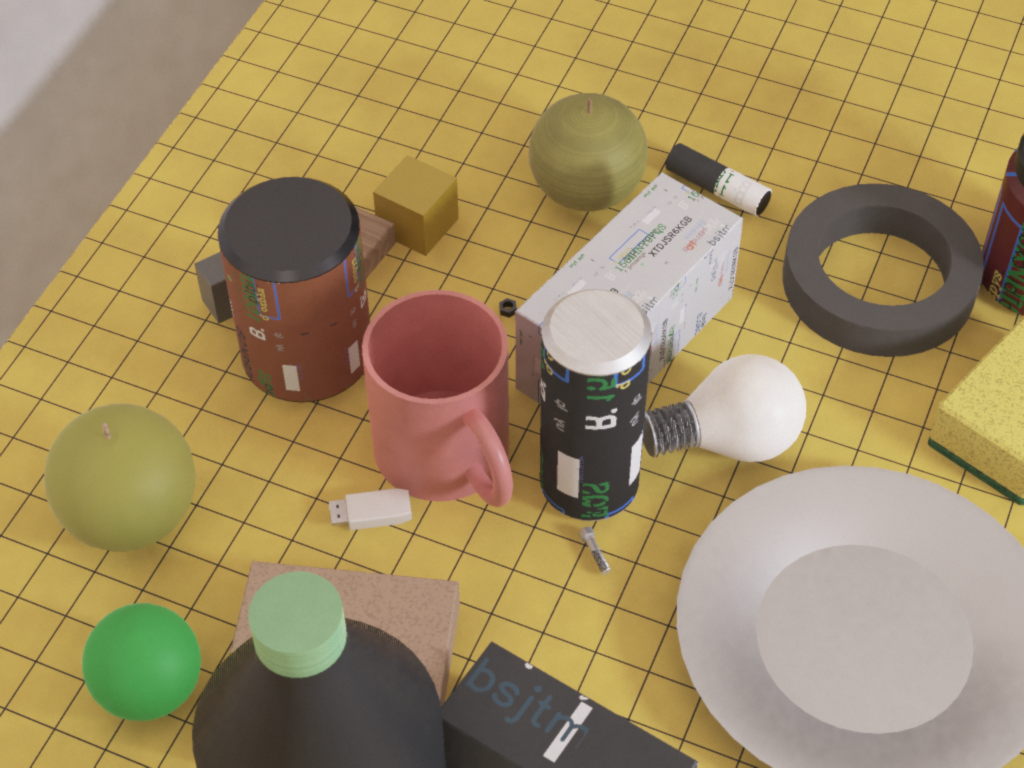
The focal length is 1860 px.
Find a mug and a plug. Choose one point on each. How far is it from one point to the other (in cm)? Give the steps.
Mug: at (440, 365), depth: about 101.3 cm
Plug: at (371, 509), depth: about 97.8 cm
Difference in the image plane: about 8.4 cm
Depth difference = 101.3 - 97.8 = 3.5 cm
Total distance = sqrt(difference in the image plane^2 + depth difference^2) = sqrt(8.4^2 + 3.5^2) = 9.1 cm
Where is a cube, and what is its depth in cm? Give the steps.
Position in the image: (418, 203)
Edges: (387, 176), (448, 229)
Span in the image = sqrt((448 - 387)^2 + (229 - 176)^2) = 81 px
Real span: about 4.8 cm
Depth = focal length * real span / span in the image = 1860 * 4.8 / 81 = 110.2 cm
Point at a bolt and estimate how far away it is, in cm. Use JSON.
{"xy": [594, 549], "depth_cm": 96.5}
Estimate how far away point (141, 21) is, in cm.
135.5
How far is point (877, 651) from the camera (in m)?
0.930
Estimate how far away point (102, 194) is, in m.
1.382
